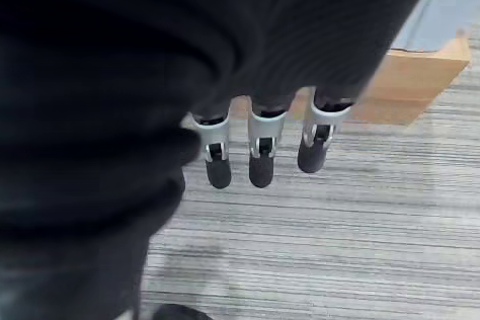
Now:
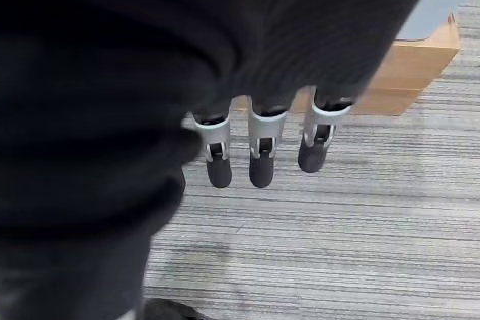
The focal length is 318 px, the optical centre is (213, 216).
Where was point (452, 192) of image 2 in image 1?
[461, 201]
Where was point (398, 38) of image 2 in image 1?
[408, 48]
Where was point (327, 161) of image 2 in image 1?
[334, 167]
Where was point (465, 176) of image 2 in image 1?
[473, 185]
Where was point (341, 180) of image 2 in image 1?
[351, 188]
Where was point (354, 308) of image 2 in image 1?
[367, 316]
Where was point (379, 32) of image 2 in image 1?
on the gripper
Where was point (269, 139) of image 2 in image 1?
on the gripper
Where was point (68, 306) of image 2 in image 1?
on the gripper
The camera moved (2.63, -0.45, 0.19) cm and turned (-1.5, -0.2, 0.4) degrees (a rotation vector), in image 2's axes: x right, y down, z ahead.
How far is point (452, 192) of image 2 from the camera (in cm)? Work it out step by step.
Match in image 1: (461, 201)
Lens distortion: small
Without the rotation = (461, 201) rotated by (1.5, 0.2, -0.4) degrees = (463, 191)
Disparity in x = 463 - 452 = 11 px
Pixels from centre = 463 - 213 = 250 px
Depth = (focal length * move right - pixels from centre * move ahead) / disparity = (318 * 2.63 - 250 * 0.19) / 11 = (836.34 - 47.5) / 11 = 788.84 / 11 = 71.7 cm
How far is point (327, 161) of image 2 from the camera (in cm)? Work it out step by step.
Match in image 1: (334, 167)
Lens distortion: small
Without the rotation = (334, 167) rotated by (1.5, 0.2, -0.4) degrees = (335, 158)
Disparity in x = 335 - 327 = 8 px, too small to triangulate
Estimated depth ≈ 72.2 cm
